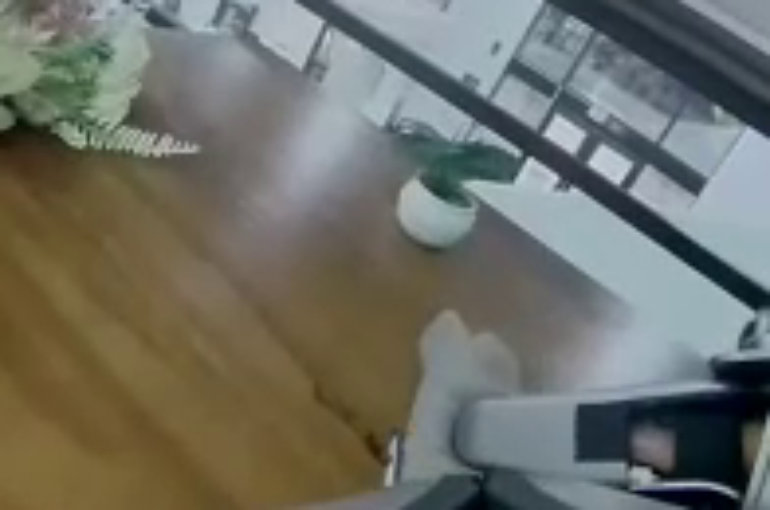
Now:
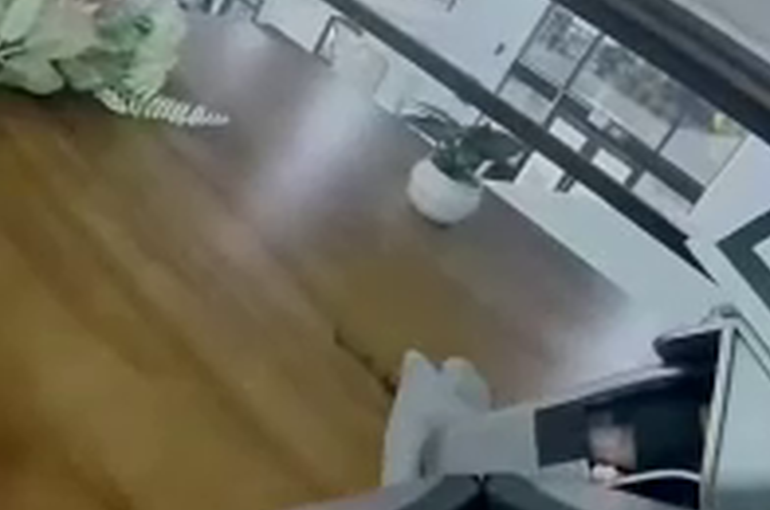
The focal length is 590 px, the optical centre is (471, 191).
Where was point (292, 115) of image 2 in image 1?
[270, 139]
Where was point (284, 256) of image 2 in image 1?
[259, 299]
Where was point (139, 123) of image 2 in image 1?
[101, 157]
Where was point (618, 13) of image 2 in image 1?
[614, 12]
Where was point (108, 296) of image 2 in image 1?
[59, 360]
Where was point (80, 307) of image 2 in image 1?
[28, 376]
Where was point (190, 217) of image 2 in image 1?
[155, 261]
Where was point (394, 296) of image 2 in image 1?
[380, 337]
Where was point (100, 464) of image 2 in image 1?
out of view
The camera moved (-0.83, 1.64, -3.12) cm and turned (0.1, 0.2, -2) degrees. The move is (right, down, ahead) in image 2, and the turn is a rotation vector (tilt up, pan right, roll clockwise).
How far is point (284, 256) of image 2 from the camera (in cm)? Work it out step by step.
Same point in image 1: (259, 299)
Lens distortion: too large to triangulate
Depth ~ 33.8 cm
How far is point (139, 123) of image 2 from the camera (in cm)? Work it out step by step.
Same point in image 1: (101, 157)
Lens distortion: too large to triangulate
Depth ~ 36.6 cm
